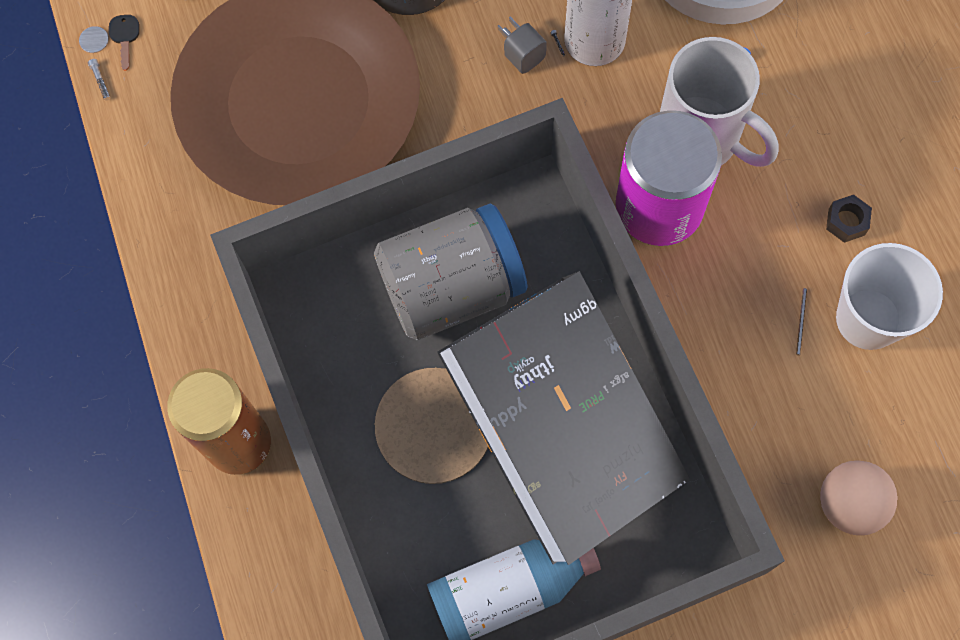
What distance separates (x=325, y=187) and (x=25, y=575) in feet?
3.299

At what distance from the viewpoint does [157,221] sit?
1.167 metres

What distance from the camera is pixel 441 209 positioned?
45.72 inches

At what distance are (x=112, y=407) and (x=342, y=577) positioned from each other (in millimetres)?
1056

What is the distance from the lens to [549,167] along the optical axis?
117.0cm

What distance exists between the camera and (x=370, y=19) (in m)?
1.199

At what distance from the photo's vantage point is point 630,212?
43.73 inches

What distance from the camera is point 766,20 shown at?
121.0cm

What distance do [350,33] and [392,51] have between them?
44 mm

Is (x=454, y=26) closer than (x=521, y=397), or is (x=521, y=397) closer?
(x=521, y=397)

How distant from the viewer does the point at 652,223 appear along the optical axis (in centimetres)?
110.2

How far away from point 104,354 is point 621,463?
3.798ft

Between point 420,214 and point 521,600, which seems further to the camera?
point 420,214

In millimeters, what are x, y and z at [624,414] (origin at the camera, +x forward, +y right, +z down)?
(1037, 108, 71)

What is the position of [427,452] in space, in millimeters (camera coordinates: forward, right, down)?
(1096, -42, 105)

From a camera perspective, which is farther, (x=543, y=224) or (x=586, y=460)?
(x=543, y=224)

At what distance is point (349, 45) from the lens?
1205 mm
